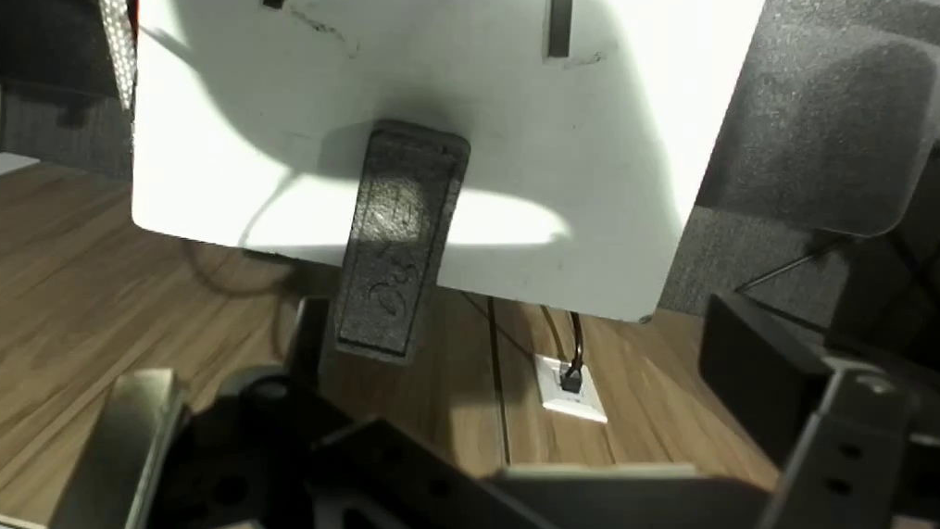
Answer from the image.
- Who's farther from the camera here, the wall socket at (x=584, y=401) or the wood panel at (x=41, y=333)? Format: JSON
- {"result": "wall socket"}
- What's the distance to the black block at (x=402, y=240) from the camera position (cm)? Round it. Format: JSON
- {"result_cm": 36}
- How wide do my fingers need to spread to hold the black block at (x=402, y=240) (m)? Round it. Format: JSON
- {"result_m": 0.05}
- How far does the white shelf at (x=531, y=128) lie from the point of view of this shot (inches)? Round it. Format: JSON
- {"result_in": 14}
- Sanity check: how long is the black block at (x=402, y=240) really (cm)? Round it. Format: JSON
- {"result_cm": 13}
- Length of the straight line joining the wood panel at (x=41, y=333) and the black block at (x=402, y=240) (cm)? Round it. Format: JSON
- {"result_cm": 59}
